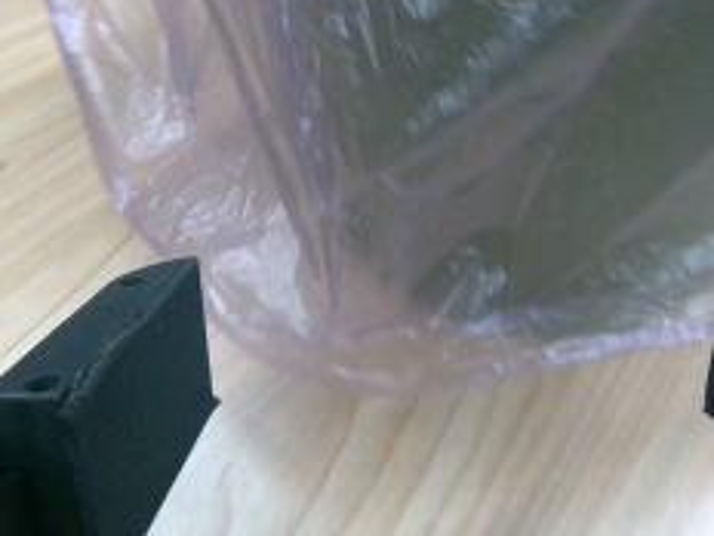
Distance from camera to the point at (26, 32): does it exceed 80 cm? No
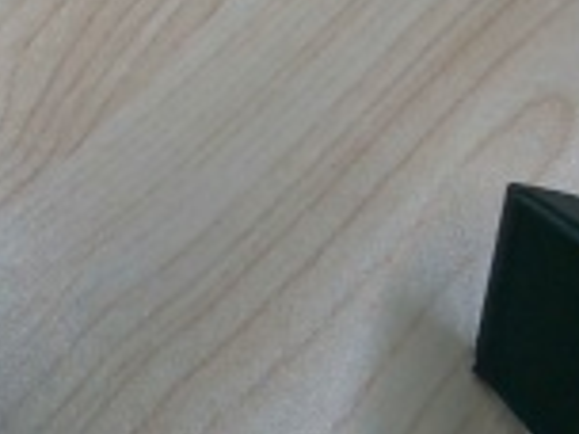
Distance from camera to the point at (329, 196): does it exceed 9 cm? Yes
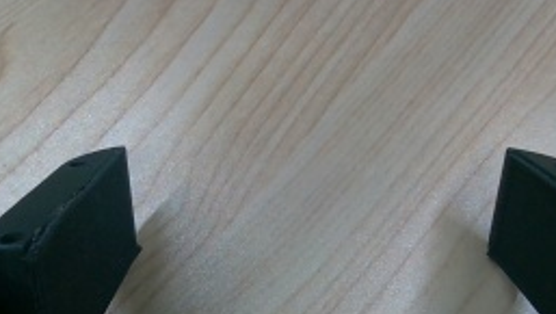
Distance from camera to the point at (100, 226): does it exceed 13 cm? No
